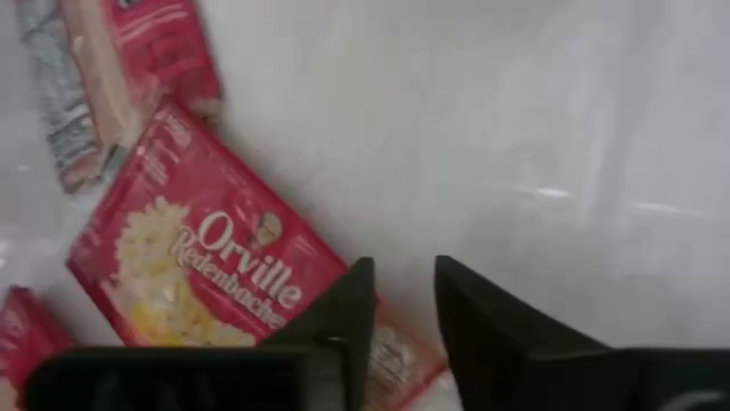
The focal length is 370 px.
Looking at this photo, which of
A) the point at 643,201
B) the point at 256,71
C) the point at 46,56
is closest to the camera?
the point at 643,201

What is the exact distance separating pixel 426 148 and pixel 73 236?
176 mm

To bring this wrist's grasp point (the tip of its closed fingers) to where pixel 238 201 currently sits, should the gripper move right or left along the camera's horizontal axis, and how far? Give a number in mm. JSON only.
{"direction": "left", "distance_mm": 61}

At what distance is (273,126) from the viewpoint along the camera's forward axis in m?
0.16

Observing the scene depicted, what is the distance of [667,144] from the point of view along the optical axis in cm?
11.8

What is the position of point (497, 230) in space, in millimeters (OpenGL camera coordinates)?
(46, -8, -130)

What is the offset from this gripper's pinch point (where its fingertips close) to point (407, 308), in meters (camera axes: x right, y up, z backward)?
(0.005, -0.019, -0.026)

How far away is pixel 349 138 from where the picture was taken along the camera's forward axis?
0.15 meters

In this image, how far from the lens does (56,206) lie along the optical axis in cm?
18.6

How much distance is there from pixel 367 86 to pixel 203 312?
11.2 cm

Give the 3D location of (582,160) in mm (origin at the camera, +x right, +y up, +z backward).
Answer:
(73, 16, -125)

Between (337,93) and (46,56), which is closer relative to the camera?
(337,93)

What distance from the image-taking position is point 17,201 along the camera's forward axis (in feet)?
0.66

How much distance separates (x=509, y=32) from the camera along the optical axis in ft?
0.45

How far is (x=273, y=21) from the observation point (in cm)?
16.9

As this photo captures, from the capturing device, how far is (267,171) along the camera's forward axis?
160mm

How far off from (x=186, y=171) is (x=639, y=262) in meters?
0.17

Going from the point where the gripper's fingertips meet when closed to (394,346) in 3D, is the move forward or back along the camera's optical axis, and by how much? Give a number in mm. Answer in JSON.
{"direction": "forward", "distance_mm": 22}

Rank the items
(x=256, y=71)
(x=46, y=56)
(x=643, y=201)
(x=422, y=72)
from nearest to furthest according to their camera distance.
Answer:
(x=643, y=201)
(x=422, y=72)
(x=256, y=71)
(x=46, y=56)

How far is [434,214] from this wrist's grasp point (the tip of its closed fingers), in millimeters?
35

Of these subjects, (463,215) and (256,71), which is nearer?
(463,215)

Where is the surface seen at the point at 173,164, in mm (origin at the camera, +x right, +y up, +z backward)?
(-82, 18, -156)

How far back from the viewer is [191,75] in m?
0.17

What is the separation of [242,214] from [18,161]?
6.33 inches

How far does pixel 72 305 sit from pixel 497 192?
20.4 cm
